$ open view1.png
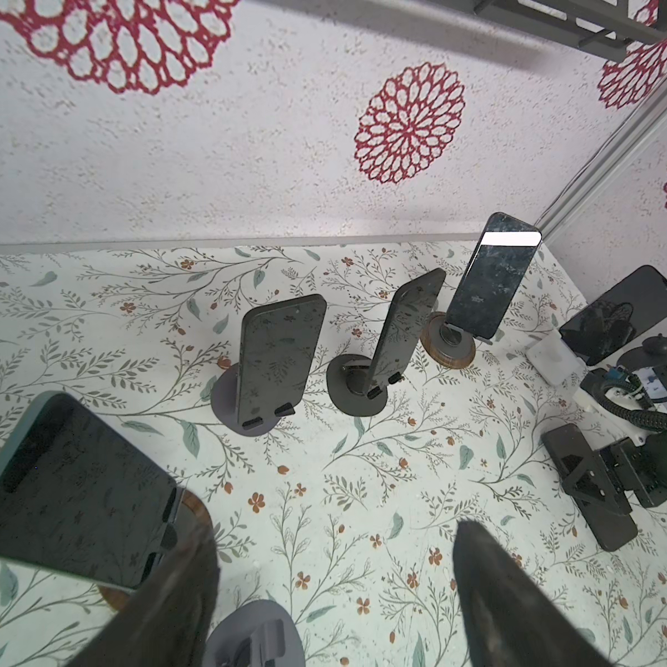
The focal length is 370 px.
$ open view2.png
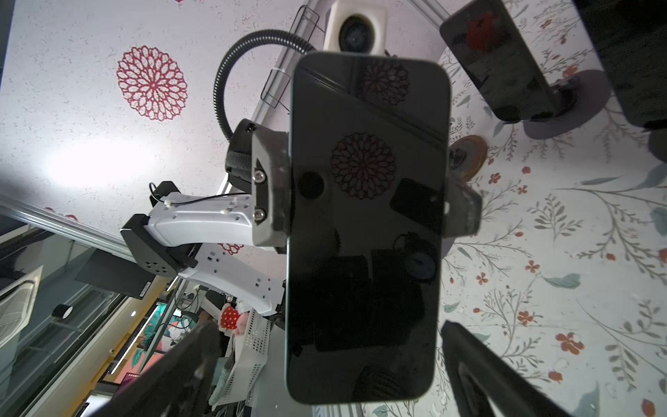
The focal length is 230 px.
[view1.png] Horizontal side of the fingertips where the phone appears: left
